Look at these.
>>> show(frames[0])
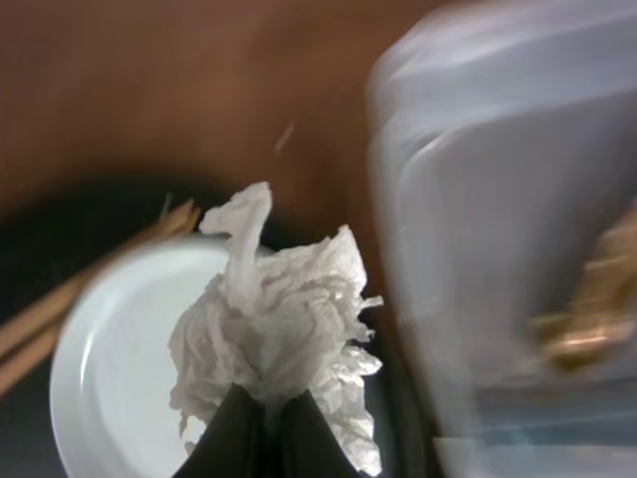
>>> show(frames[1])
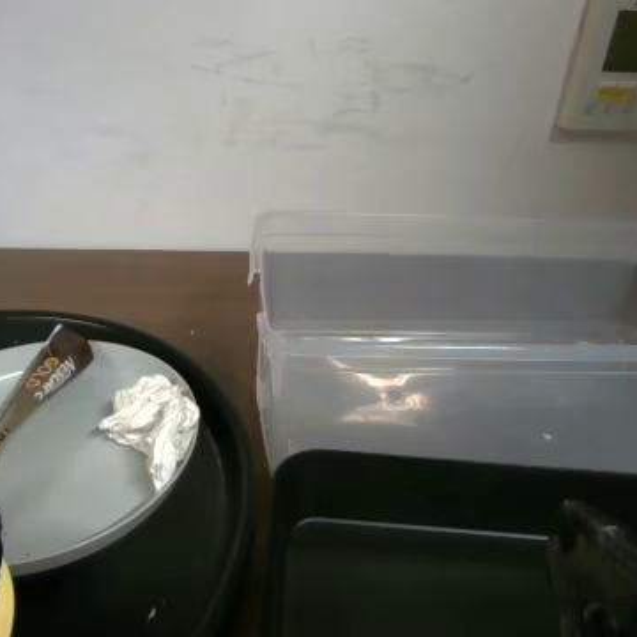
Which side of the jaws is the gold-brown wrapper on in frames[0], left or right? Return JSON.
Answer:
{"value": "right"}
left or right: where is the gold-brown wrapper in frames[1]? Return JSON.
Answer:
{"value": "left"}
